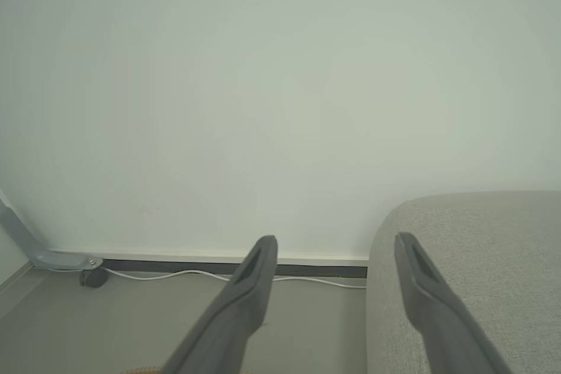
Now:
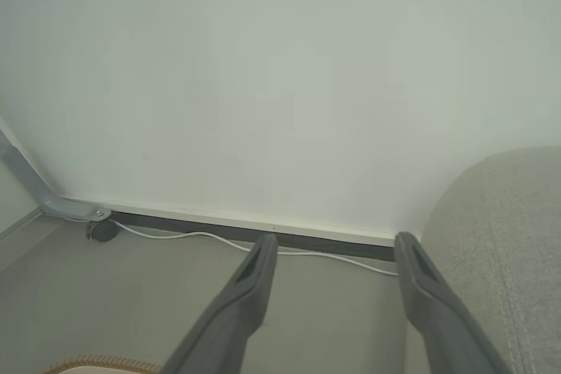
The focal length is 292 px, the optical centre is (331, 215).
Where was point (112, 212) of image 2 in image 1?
[103, 260]
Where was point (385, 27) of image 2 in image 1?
[333, 121]
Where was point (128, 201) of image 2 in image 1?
[119, 249]
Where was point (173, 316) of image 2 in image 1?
[177, 342]
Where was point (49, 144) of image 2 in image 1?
[44, 204]
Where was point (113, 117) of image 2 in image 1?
[116, 180]
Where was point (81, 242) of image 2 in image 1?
[72, 290]
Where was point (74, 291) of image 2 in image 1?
[77, 333]
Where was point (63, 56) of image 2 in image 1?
[75, 134]
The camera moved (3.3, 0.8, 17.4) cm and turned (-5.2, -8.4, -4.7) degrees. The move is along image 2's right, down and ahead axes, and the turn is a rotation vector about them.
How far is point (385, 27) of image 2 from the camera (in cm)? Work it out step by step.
In image 1: (333, 121)
Lens distortion: small
Without the rotation = (333, 121) rotated by (5.2, 8.4, 4.7) degrees = (386, 92)
Parallax in y = 92 - 27 = 65 px
Pixels from centre = 92 - 215 = -123 px
Depth = (focal length · move down - pixels from centre · move ahead) / parallax = (292 · 0.8 - (-123) · 17.4) / 65 = (233.6 - (-2140.2)) / 65 = 2373.8 / 65 = 36.5 cm
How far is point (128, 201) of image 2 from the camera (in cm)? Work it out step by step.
In image 1: (119, 249)
Lens distortion: small
Without the rotation = (119, 249) rotated by (5.2, 8.4, 4.7) degrees = (178, 206)
Parallax in x = 178 - 128 = 50 px
Pixels from centre = 178 - 331 = -153 px
Depth = (focal length · move right - pixels from centre · move ahead) / parallax = (292 · 3.3 - (-153) · 17.4) / 50 = (963.6 - (-2662.2)) / 50 = 3625.8 / 50 = 72.5 cm
